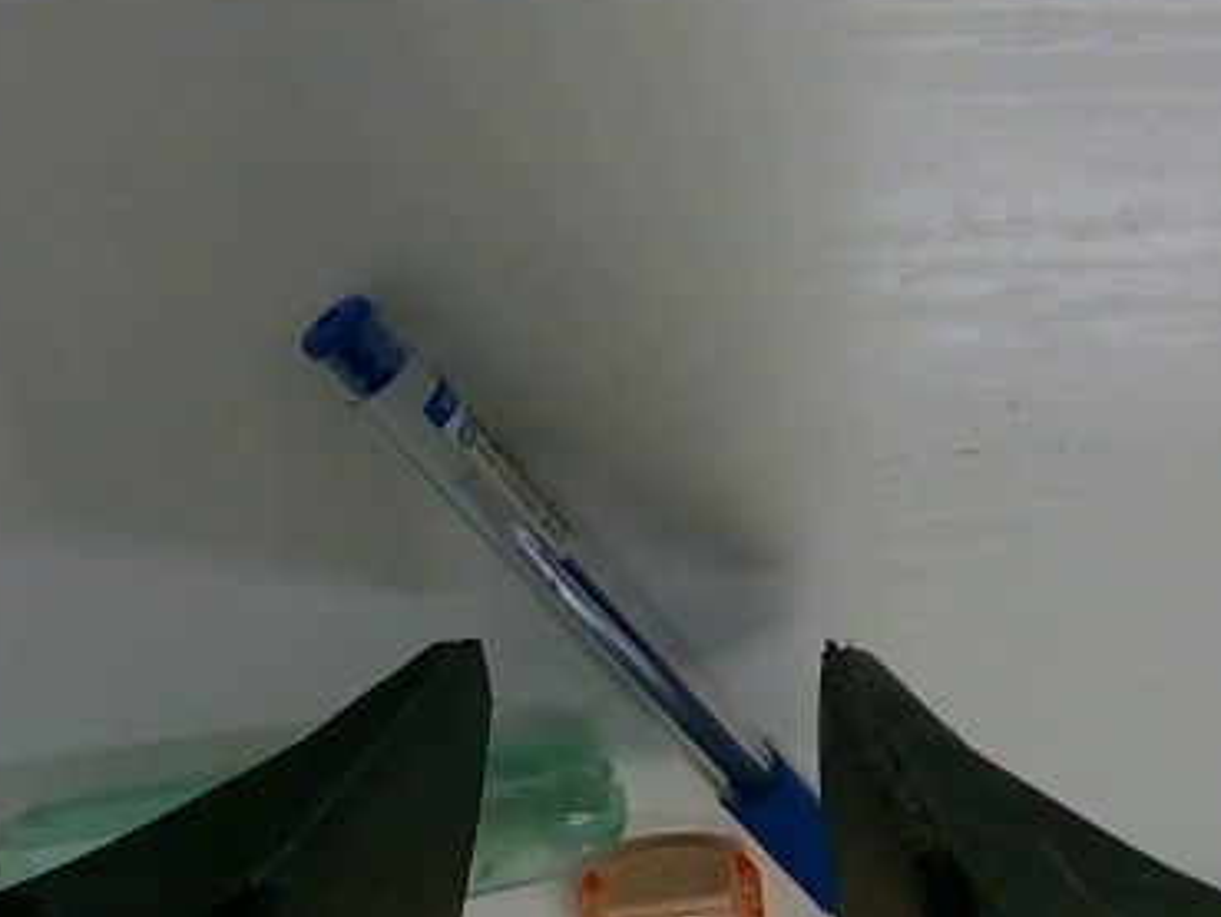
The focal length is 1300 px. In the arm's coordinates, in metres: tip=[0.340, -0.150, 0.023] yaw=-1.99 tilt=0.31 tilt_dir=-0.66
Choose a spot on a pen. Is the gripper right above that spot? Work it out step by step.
Pen: pixel (392, 382)
Where the gripper would land: (636, 595)
Offset right in the image ≈ -0.025 m
Offset up in the image ≈ 0.034 m
Image right, in the arm's axes = (cos(yaw), sin(yaw)) = (cos(-1.99), sin(-1.99)) = (-0.407, -0.913)
Image up, in the arm's axes = (-sin(yaw), cos(yaw)) = (0.913, -0.407)
Move = offset right × image right + offset up × image up = -0.025 × (-0.407, -0.913) + 0.034 × (0.913, -0.407) = (0.041, 0.009) m
Goal = tip + move = (0.340, -0.150) + (0.041, 0.009) = (0.381, -0.141) m
Distance to move = √(0.041² + 0.009²) = 0.042 m
Lined up (within 0.02 m)? 0.042 ≥ 0.02, so no
